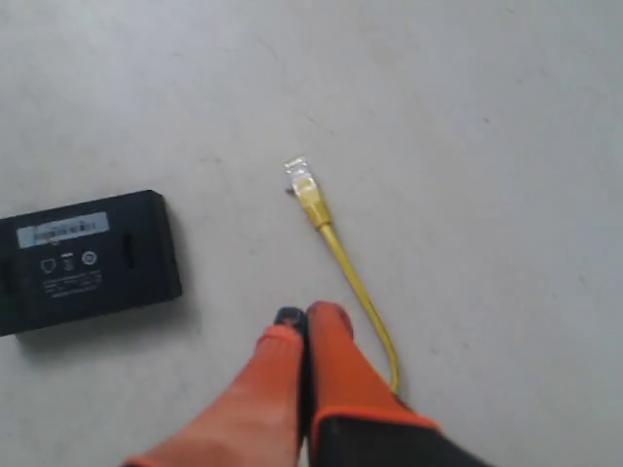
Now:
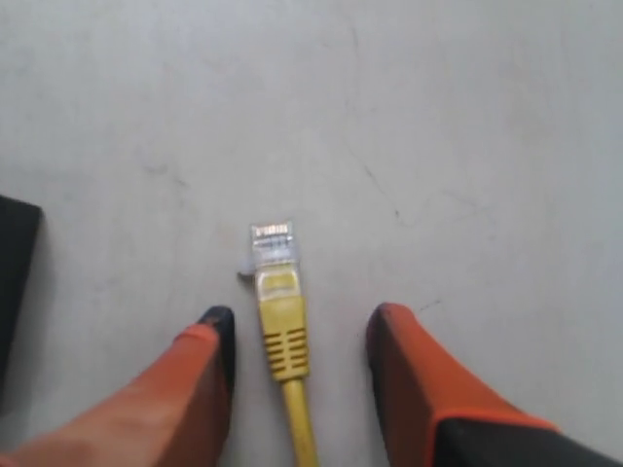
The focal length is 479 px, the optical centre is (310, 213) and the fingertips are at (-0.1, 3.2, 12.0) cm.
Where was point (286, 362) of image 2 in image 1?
[318, 217]
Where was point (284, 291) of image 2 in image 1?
[308, 187]
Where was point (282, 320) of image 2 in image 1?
[310, 199]
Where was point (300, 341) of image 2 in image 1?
[321, 206]
